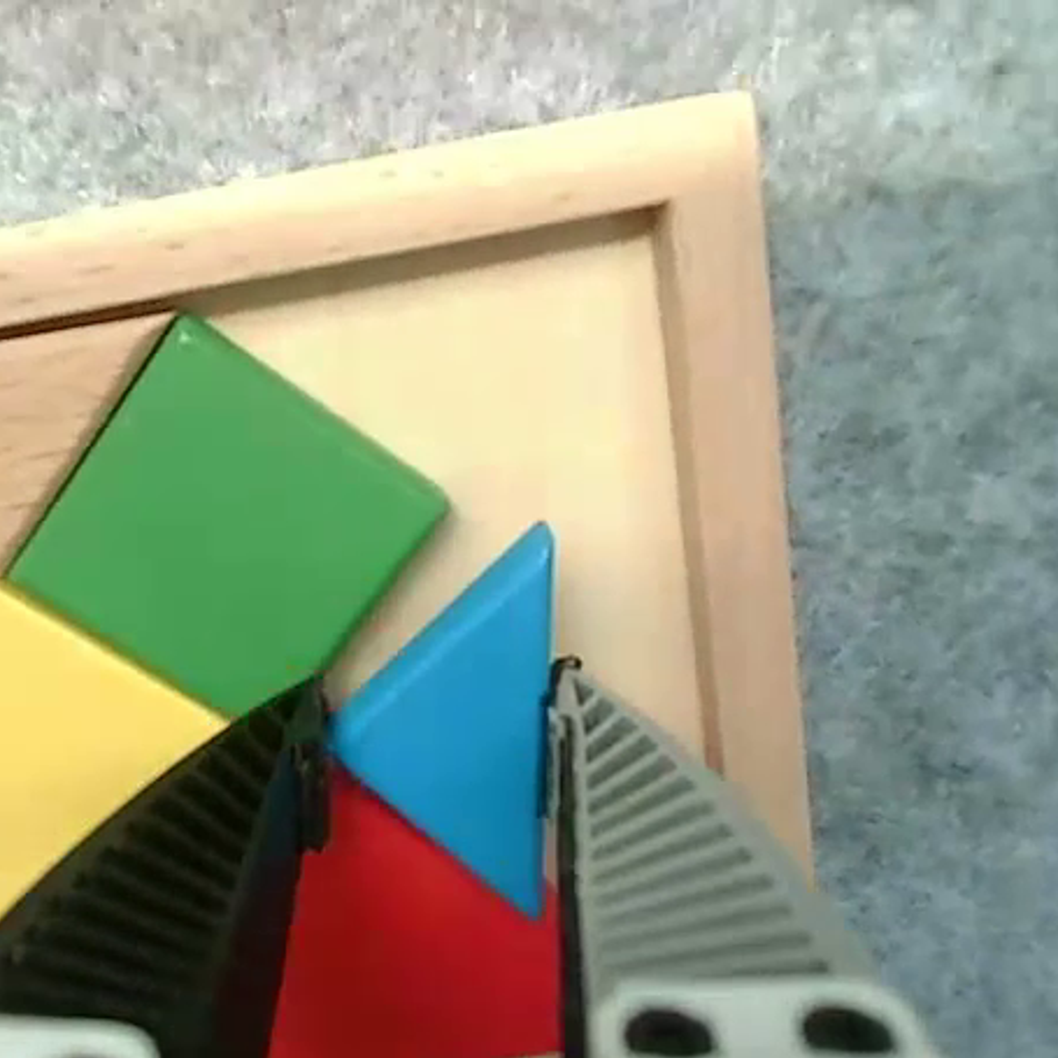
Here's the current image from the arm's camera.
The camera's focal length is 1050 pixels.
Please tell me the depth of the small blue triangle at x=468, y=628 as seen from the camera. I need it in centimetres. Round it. Roughly 11 centimetres.
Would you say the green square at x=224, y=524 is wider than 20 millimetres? Yes.
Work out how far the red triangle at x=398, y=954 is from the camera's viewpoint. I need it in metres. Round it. Roughly 0.13 metres.
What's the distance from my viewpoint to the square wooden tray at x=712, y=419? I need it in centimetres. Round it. Roughly 12 centimetres.
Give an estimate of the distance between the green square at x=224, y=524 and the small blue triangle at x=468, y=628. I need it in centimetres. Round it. Roughly 3 centimetres.
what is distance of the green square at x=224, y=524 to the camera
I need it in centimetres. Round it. Roughly 12 centimetres.
